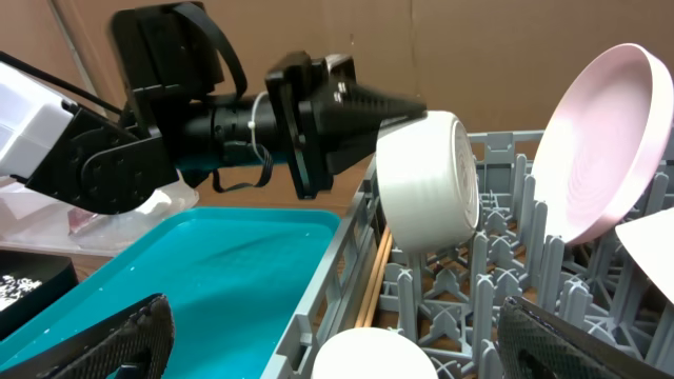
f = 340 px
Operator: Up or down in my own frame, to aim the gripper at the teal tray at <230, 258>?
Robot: down
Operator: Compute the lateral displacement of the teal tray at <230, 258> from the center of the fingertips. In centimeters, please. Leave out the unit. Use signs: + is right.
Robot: -13.9
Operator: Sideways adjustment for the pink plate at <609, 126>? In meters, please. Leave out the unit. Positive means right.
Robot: 0.247
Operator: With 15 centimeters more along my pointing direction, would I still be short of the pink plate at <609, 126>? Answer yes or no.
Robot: yes
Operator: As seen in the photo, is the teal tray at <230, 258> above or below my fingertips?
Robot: above
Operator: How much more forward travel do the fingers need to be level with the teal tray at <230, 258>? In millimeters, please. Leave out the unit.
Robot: 299
